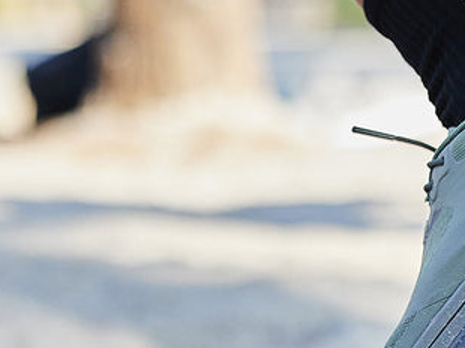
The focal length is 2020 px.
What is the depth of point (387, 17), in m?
0.949
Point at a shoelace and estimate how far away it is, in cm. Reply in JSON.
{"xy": [410, 141], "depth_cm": 100.0}
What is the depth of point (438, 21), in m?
0.933
